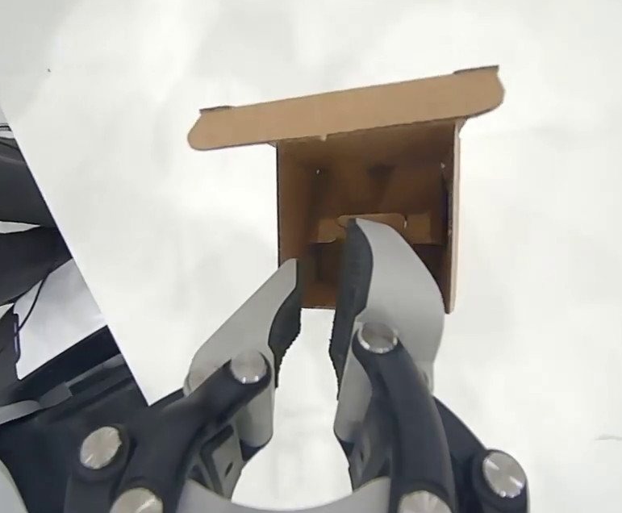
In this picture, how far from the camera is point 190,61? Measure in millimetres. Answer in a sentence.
Seen from the camera, point 190,61 lies at a depth of 286 millimetres.
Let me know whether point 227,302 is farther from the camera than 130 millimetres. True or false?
True.
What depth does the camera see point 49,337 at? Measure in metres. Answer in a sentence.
From where the picture was taken, point 49,337 is about 0.648 metres away.
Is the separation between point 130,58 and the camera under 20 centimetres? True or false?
False.
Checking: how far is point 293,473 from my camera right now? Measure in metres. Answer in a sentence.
The camera is separated from point 293,473 by 0.294 metres.
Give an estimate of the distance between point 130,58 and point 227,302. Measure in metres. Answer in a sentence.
The 3D distance between point 130,58 and point 227,302 comes to 0.211 metres.
